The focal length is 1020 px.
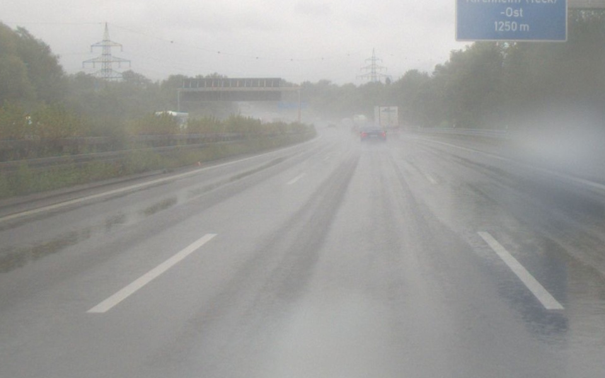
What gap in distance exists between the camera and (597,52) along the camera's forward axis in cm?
4815

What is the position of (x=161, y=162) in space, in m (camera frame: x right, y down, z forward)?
(-4.62, -0.85, 34.27)

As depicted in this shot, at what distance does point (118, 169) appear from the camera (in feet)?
95.4

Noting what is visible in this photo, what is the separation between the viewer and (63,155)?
25.9 m

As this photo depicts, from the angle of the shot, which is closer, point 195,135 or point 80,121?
point 80,121

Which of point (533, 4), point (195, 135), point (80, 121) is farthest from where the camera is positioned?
point (533, 4)

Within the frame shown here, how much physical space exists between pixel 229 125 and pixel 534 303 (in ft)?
65.9

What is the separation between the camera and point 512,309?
162 feet

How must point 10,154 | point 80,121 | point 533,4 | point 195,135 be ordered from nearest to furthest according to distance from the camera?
1. point 10,154
2. point 80,121
3. point 195,135
4. point 533,4

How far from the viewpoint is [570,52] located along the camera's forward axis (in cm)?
4851

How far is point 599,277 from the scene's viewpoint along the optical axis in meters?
48.8

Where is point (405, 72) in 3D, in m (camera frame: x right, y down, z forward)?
(5.04, -5.46, 49.54)

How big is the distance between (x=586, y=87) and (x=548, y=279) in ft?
30.1

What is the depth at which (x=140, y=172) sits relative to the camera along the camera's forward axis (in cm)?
3138

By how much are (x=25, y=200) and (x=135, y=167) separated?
10.0 m

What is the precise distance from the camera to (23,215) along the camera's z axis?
59.4 ft

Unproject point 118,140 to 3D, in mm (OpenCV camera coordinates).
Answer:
(-5335, -1380, 30396)

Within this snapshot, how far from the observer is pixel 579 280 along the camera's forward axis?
4908cm

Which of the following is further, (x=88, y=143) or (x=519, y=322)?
(x=519, y=322)

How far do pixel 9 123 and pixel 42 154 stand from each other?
214cm

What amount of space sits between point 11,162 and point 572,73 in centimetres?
3301

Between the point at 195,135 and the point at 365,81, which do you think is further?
the point at 365,81

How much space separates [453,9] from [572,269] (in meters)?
13.5
